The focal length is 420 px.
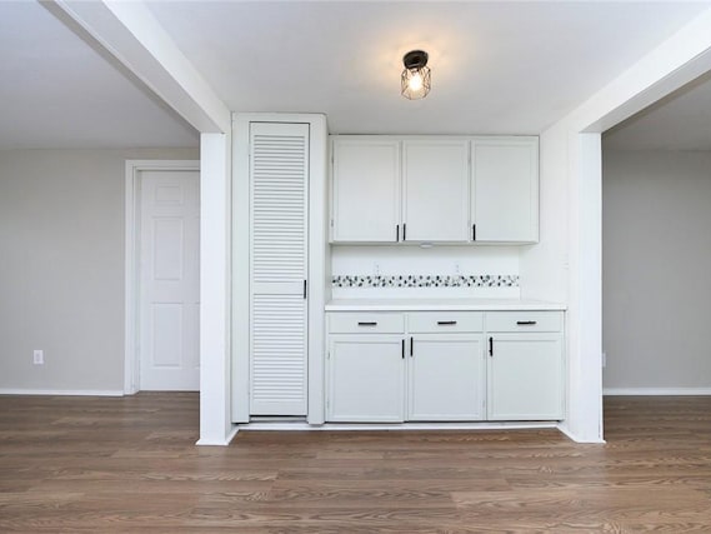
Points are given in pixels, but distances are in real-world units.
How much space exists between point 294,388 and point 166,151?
234 cm

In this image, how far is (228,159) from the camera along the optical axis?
273 centimetres

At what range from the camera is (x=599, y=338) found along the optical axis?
106 inches

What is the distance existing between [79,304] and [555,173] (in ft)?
13.1

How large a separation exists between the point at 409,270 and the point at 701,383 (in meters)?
2.74

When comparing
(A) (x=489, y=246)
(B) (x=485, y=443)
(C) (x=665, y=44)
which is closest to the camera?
(C) (x=665, y=44)

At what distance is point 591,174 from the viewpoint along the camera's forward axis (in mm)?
2682

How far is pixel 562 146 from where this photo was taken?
9.41 ft

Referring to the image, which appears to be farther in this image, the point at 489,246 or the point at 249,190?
the point at 489,246

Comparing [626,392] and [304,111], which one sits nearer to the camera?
[304,111]

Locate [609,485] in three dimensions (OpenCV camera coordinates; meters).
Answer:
(1.30, 1.12, 2.15)

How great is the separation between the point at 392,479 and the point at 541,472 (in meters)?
0.82

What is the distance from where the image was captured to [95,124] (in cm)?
310

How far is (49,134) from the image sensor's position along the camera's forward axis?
3.32 m

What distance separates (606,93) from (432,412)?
222cm

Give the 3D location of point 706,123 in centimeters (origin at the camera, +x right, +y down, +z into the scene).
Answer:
(248, -101, 296)

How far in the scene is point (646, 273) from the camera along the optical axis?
12.0 ft

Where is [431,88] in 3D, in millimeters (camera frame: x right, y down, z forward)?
(431, -1009, 2384)

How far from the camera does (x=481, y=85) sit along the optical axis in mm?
2364

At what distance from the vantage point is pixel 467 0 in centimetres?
163

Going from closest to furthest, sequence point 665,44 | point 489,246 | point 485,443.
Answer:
point 665,44 < point 485,443 < point 489,246

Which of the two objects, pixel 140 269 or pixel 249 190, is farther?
pixel 140 269

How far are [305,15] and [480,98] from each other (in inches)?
48.8
